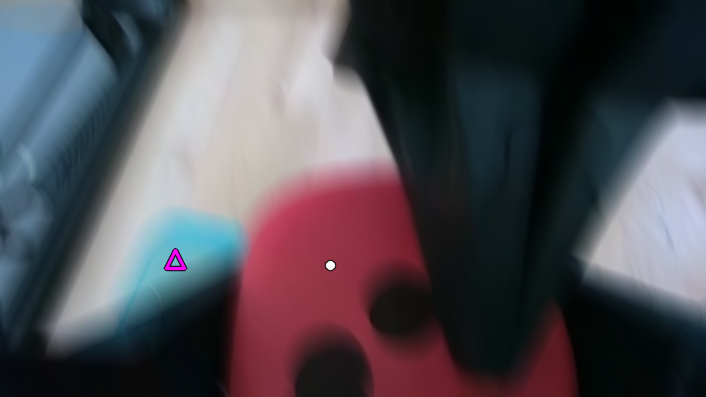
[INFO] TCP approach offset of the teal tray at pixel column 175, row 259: 12.2 cm
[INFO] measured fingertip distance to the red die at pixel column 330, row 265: 3.5 cm
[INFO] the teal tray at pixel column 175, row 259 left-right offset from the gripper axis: left 13.6 cm
